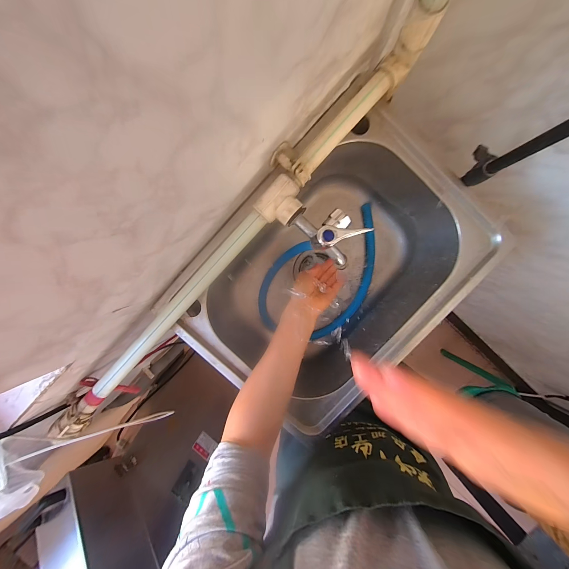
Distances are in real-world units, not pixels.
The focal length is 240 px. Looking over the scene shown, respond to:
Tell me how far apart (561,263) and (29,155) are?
31.16 inches

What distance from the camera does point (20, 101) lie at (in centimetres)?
9.5

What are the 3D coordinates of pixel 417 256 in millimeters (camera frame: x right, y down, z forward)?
(269, -56, 496)

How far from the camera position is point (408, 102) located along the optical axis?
0.488 metres

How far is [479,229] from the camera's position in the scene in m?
0.384

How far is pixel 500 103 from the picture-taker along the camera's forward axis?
36.7 cm

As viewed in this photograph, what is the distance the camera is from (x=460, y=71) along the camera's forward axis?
37.0cm

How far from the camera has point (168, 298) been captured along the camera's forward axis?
379 mm

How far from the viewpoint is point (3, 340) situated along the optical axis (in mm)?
185

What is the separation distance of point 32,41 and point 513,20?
0.467 meters

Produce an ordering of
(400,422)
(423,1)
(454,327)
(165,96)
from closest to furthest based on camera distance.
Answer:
(165,96) → (400,422) → (423,1) → (454,327)

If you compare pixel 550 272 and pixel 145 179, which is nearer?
pixel 145 179

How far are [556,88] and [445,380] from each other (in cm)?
115.5

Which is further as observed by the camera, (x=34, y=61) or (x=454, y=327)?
(x=454, y=327)

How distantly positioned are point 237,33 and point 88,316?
0.896 feet

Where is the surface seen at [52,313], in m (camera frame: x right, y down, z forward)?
(-0.196, 0.024, 0.207)

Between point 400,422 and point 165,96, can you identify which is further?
point 400,422

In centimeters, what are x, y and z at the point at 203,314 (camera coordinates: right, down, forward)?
(-13.0, 4.7, 39.2)

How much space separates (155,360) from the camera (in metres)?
0.801

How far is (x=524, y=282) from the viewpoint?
620 millimetres

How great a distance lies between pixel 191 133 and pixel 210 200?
106 millimetres

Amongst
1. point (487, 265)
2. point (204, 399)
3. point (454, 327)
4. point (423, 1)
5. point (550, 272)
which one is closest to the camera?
point (423, 1)

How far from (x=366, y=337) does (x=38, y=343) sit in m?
0.440
